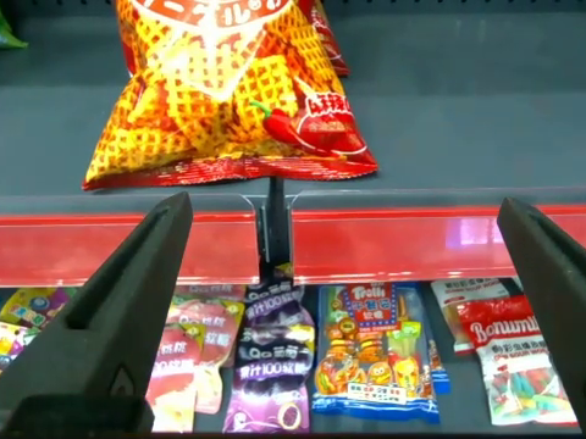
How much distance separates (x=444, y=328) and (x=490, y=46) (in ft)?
1.252

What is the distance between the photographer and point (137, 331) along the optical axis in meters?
0.088

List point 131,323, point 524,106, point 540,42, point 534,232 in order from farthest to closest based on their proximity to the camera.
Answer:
point 540,42, point 524,106, point 534,232, point 131,323

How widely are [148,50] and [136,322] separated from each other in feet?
0.479

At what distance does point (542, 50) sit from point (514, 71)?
2.21 inches

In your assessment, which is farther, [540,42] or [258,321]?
[258,321]

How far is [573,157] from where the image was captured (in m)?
0.225

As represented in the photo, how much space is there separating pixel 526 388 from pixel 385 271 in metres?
0.416

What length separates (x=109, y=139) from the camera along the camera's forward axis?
0.200m

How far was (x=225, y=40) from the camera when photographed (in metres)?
0.188

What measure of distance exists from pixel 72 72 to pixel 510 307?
0.577 meters

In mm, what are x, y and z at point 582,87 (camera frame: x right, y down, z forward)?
(215, -98, 286)

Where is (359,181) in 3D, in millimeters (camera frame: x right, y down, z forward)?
(36, -20, 215)

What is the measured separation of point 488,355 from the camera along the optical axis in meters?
0.513

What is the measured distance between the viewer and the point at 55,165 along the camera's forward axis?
0.789 ft

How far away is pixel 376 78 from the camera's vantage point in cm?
30.5

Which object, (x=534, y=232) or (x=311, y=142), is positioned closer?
(x=534, y=232)

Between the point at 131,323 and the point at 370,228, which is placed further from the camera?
the point at 370,228

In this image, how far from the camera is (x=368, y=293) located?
57.5cm

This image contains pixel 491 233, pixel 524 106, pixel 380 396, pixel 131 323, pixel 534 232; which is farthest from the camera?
pixel 380 396

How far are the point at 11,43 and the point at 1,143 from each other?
15.7 cm

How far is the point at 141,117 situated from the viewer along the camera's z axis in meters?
0.194

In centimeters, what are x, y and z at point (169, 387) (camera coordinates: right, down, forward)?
(-15.2, 20.9, 50.9)
